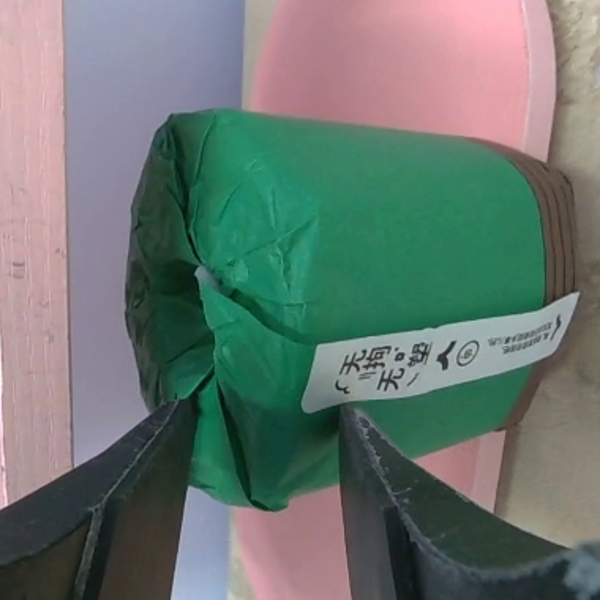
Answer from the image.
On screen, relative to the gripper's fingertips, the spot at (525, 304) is higher.
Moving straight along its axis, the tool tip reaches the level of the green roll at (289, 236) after 1.9 cm.
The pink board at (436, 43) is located 16.6 cm from the end effector's fingertips.
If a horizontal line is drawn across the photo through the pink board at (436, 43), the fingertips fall below it.
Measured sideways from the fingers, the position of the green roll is 0.7 cm to the right.
